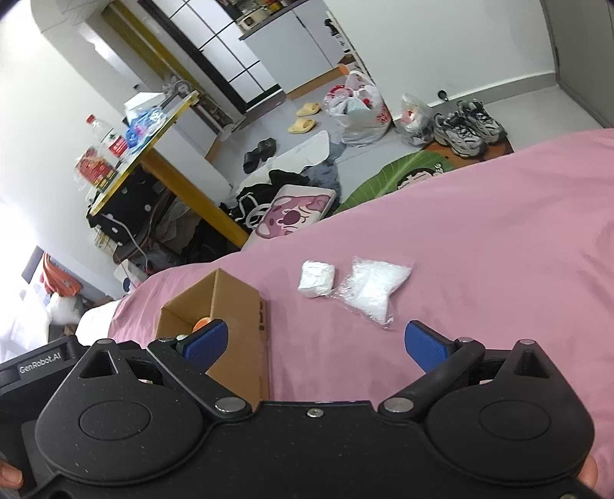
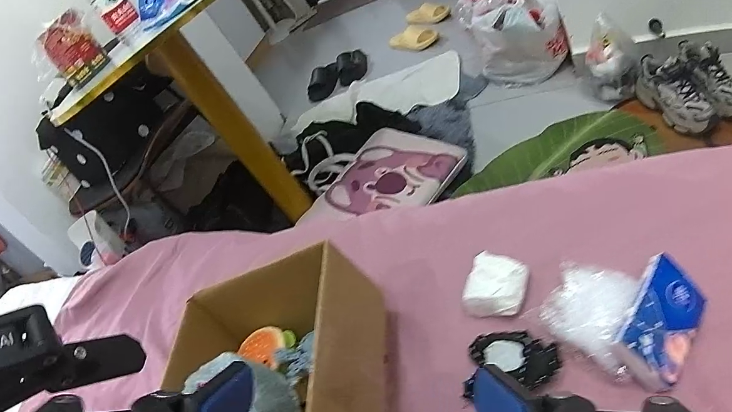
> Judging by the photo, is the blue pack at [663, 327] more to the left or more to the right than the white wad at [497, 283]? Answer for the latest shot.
right
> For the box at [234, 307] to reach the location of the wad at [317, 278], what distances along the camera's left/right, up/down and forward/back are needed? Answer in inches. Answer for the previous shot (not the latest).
right 4, then up 1, then forward 0
